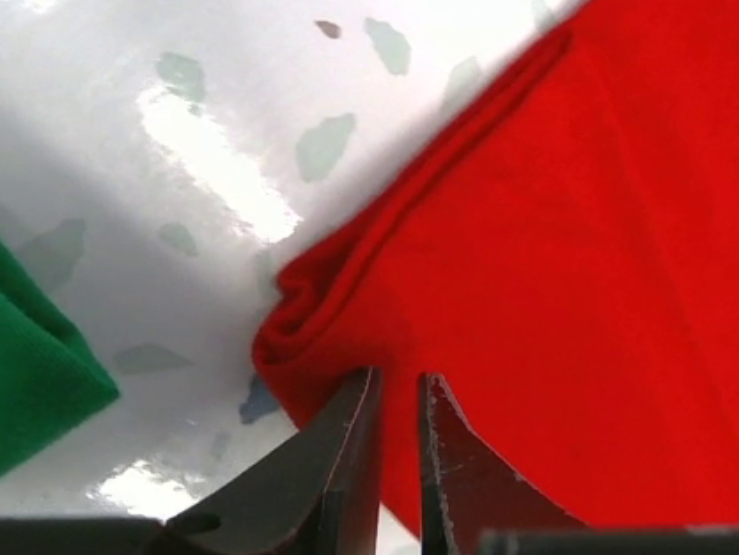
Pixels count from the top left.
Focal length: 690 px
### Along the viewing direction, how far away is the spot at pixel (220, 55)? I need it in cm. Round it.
13

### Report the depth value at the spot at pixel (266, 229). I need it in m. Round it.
0.15

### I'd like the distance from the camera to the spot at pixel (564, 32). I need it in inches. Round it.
6

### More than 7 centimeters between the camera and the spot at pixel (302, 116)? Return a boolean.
true

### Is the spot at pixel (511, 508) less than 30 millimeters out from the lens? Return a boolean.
false

